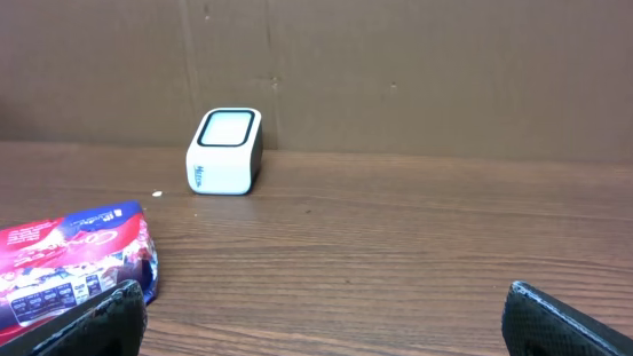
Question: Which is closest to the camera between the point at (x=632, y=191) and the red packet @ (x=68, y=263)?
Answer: I'd say the red packet @ (x=68, y=263).

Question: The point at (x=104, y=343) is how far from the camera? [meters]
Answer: I'd say 0.081 meters.

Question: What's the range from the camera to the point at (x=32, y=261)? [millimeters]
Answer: I'd estimate 310 millimeters.

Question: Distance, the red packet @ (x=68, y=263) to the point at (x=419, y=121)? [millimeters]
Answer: That's roughly 500 millimeters.

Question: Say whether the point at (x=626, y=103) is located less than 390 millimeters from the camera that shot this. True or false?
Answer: False.

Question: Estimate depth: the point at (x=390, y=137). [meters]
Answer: 0.619 meters, roughly.

